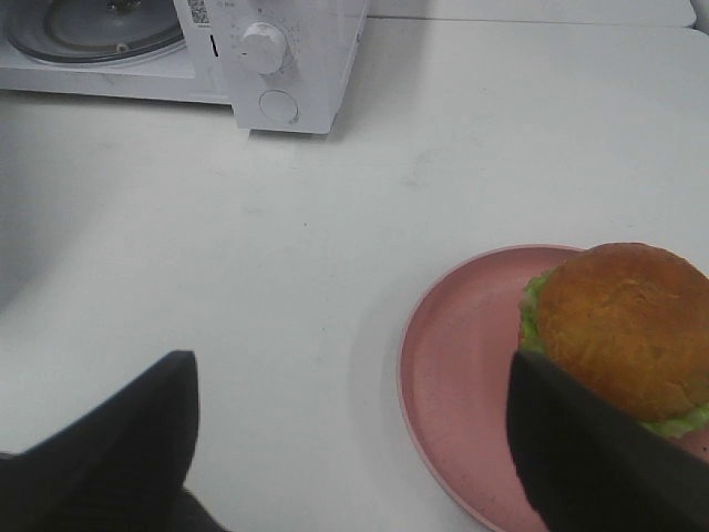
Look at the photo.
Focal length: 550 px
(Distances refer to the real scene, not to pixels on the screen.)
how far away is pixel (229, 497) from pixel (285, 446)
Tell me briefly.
My estimate is 43 mm.
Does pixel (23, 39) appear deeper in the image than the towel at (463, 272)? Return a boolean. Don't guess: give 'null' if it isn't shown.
null
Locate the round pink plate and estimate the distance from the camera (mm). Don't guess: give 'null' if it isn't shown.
(461, 384), 366 mm
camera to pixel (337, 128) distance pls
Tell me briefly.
Looks like 556 mm.
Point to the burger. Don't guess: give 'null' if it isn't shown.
(625, 328)
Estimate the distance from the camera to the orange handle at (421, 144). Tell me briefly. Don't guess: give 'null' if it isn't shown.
null
